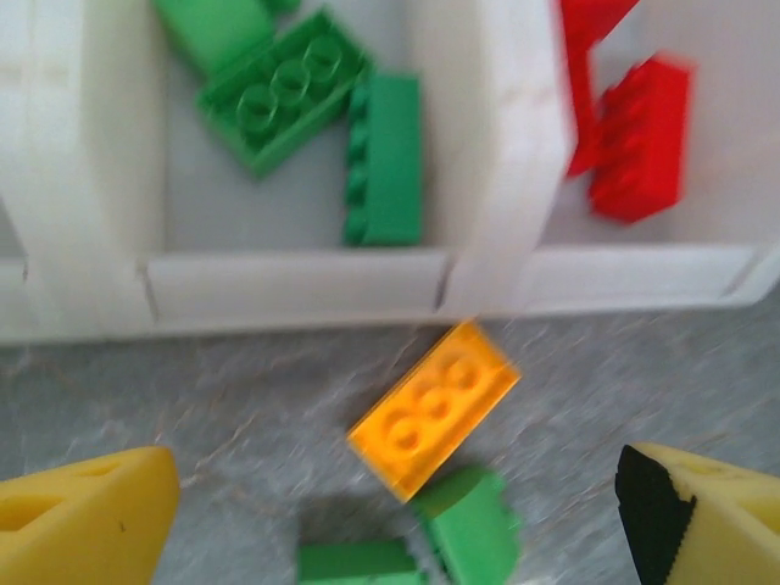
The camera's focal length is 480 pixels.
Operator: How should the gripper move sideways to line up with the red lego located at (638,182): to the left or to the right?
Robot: right
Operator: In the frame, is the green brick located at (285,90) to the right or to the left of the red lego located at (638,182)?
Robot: left
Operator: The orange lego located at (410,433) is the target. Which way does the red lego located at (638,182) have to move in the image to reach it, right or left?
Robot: left
